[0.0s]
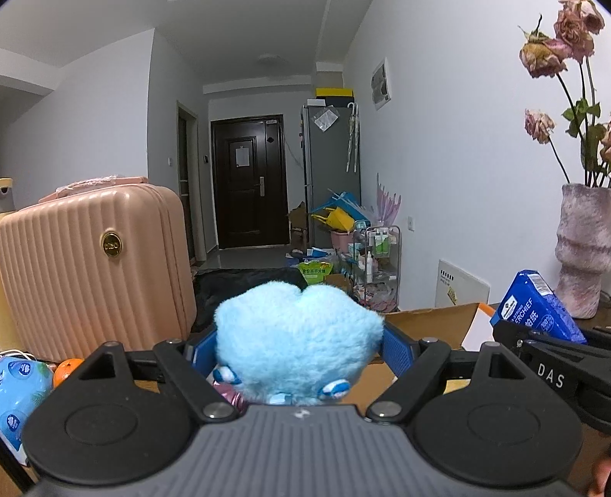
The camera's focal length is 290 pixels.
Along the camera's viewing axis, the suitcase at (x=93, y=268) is 0.8 ft out.
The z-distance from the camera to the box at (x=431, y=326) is 1.1 ft.
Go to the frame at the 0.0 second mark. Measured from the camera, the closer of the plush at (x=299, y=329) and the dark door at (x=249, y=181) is the plush.
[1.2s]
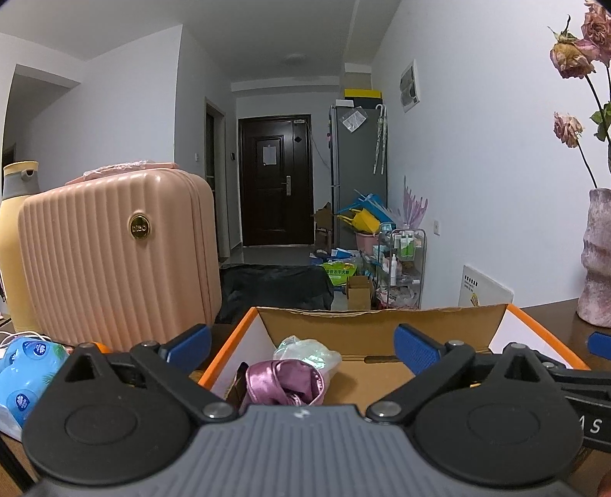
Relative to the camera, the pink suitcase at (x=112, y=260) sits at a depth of 0.9 ft.
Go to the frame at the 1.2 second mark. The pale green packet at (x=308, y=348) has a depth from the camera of 0.9 ft.
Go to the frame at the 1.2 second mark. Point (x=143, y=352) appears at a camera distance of 0.3 ft.
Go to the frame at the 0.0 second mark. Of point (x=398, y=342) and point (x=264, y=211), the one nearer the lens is point (x=398, y=342).
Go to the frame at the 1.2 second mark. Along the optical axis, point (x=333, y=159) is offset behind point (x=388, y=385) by 8.1 ft.
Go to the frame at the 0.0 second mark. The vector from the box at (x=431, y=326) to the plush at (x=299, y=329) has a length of 0.9 ft.
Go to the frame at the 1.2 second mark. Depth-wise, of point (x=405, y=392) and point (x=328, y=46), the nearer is point (x=405, y=392).
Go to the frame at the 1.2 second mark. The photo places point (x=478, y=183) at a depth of 3.7 ft.
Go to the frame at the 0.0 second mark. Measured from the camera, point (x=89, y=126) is 6.7 ft away.
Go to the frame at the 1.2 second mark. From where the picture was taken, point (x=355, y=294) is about 6.5 ft away.
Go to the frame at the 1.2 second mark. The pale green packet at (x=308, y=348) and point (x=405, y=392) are 0.7 ft apart.
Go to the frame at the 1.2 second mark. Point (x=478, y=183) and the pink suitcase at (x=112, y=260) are 4.5 ft apart.
